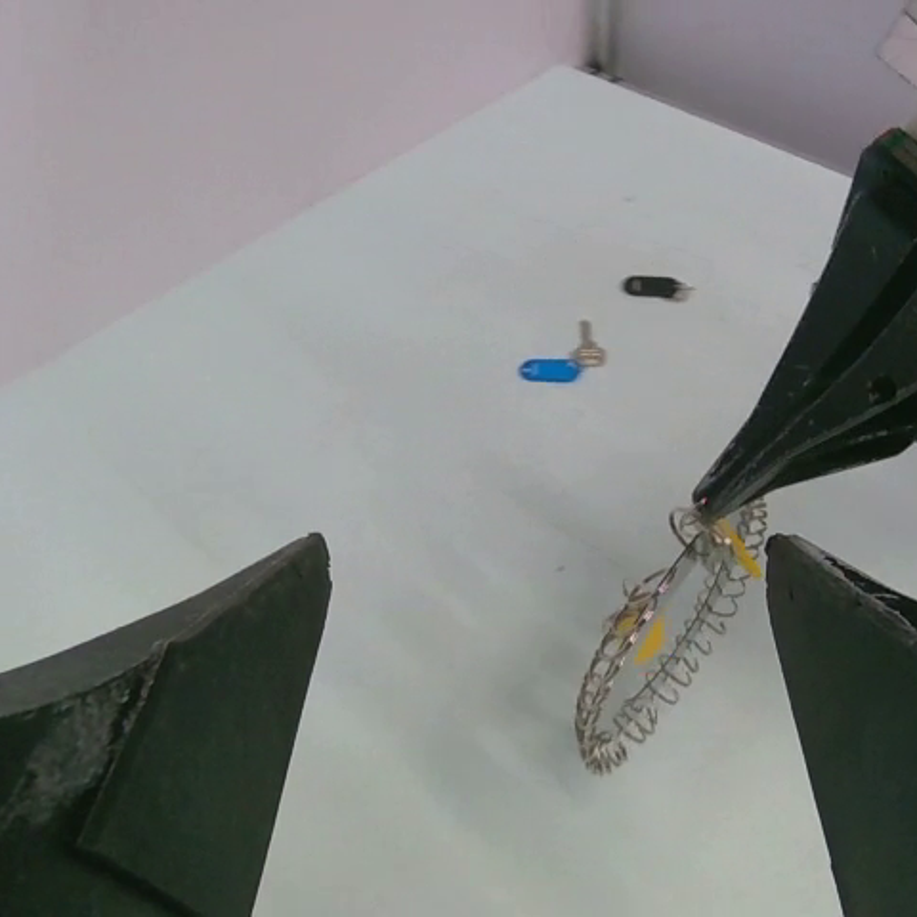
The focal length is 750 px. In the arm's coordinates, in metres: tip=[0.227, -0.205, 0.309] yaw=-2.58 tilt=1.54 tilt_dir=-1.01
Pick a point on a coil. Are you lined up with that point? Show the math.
Coil: pixel (726, 549)
Where the gripper would land if lowered vertically: (568, 849)
Gap right in the picture ≈ 0.066 m
Gap up in the picture ≈ 0.072 m
Picture right, in the arm's axes = (cos(yaw), sin(yaw)) = (cos(-2.58), sin(-2.58)) = (-0.846, -0.533)
Picture up, in the arm's axes = (-sin(yaw), cos(yaw)) = (0.533, -0.846)
Move = gap right · picture right + gap up · picture up = 0.066 · (-0.846, -0.533) + 0.072 · (0.533, -0.846) = (-0.017, -0.096) m
Goal = tip + move = (0.227, -0.205) + (-0.017, -0.096) = (0.210, -0.301) m
Distance to move = √((-0.017)² + (-0.096)²) = 0.097 m
Lined up (within 0.02 m)? 0.097 ≥ 0.02, so no
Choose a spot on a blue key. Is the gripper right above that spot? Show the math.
Blue key: pixel (535, 371)
Where the gripper would land if lowered vertically: (568, 849)
Gap right in the picture ≈ -0.018 m
Gap up in the picture ≈ 0.341 m
Picture right, in the arm's axes = (cos(yaw), sin(yaw)) = (cos(-2.58), sin(-2.58)) = (-0.846, -0.533)
Picture up, in the arm's axes = (-sin(yaw), cos(yaw)) = (0.533, -0.846)
Move = gap right · picture right + gap up · picture up = -0.018 · (-0.846, -0.533) + 0.341 · (0.533, -0.846) = (0.197, -0.279) m
Goal = tip + move = (0.227, -0.205) + (0.197, -0.279) = (0.424, -0.484) m
Distance to move = √(0.197² + (-0.279)²) = 0.342 m
Lined up (within 0.02 m)? 0.342 ≥ 0.02, so no
